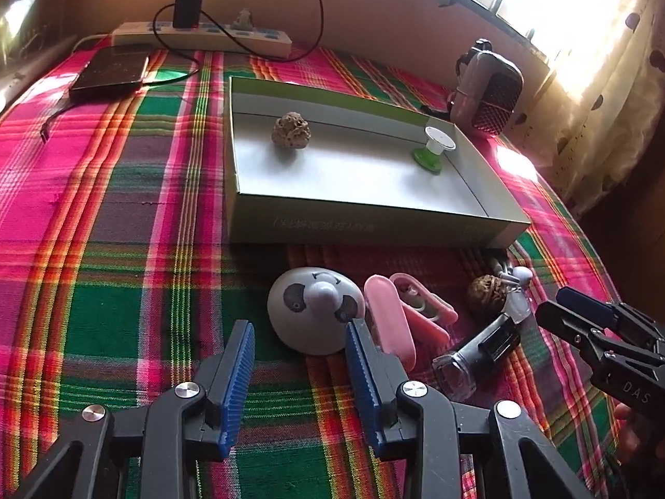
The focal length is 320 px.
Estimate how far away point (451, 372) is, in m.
0.138
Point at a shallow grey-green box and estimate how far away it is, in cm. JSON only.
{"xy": [351, 222], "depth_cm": 17.3}
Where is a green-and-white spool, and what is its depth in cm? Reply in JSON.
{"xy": [433, 149], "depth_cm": 27.6}
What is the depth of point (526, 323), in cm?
19.5
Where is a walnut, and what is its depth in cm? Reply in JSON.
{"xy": [291, 131], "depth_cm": 21.7}
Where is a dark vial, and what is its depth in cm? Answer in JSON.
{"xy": [480, 354], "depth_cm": 14.0}
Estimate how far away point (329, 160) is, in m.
0.245
